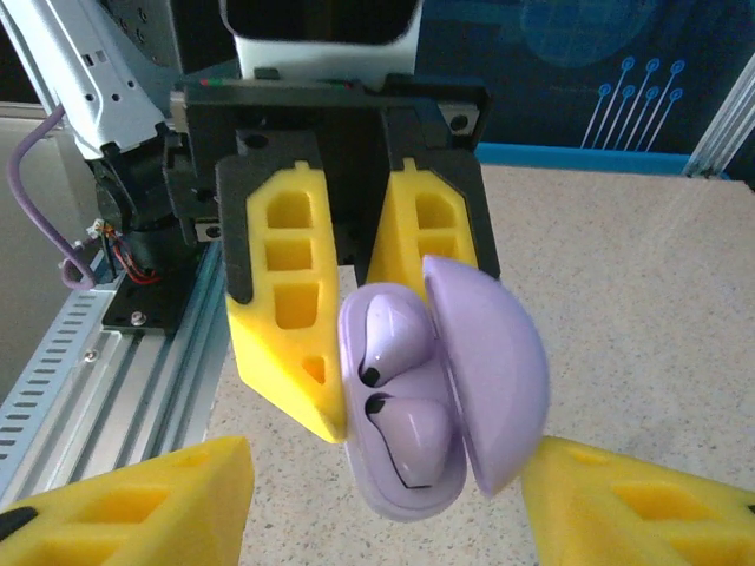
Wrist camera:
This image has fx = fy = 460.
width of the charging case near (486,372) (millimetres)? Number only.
39
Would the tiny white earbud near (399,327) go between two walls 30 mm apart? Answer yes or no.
Yes
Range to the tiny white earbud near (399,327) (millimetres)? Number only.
93
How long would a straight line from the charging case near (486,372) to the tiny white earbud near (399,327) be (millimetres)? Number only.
19
